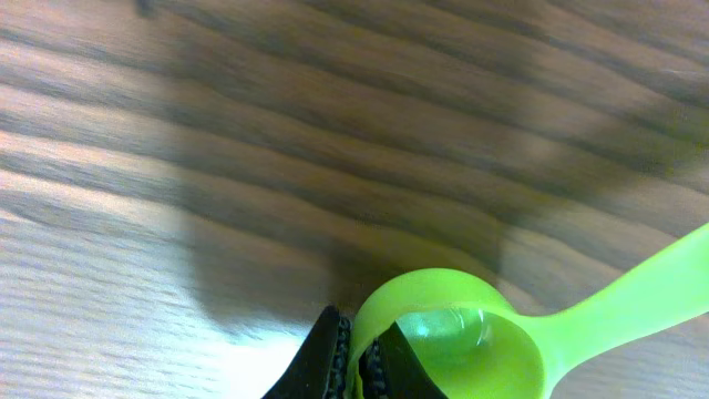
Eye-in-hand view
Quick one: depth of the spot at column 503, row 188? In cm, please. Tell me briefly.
Somewhere near 9.2 centimetres.
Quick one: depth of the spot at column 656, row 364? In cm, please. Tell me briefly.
Somewhere near 11.0 centimetres.
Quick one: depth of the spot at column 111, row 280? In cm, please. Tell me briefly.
Somewhere near 9.2 centimetres.
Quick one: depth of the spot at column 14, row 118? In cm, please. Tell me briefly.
Somewhere near 7.9 centimetres.
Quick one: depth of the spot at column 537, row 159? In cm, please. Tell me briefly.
Somewhere near 9.0 centimetres.
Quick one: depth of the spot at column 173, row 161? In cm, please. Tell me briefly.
Somewhere near 8.5 centimetres.
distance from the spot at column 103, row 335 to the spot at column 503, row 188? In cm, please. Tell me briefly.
My estimate is 11.4 centimetres.
